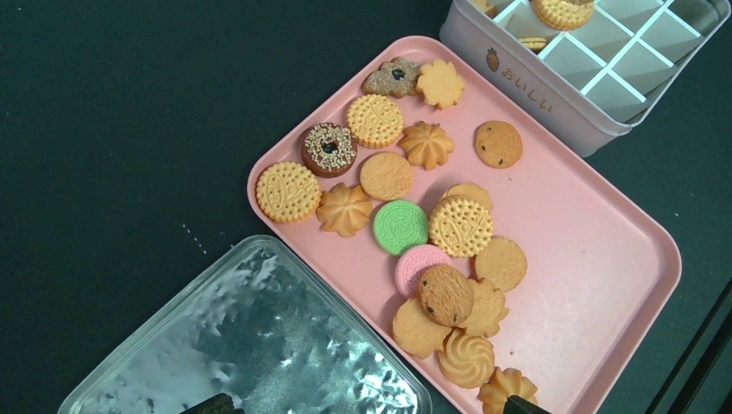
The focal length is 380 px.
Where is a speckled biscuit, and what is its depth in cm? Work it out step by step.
Position in the image: (445, 293)
Edge pixels: (430, 267), (460, 322)
Span in pixels = √((460 - 430)² + (322 - 267)²) = 63 px
Physical span ≈ 4.3 cm
Depth = focal length · physical span / span in pixels = 380 · 4.3 / 63 = 25.9 cm
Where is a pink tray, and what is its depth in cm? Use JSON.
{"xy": [585, 304], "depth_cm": 29.3}
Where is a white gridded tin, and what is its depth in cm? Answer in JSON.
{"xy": [588, 86], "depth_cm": 29.5}
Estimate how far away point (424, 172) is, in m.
0.310
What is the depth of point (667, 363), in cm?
28.8
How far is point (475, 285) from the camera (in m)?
0.275
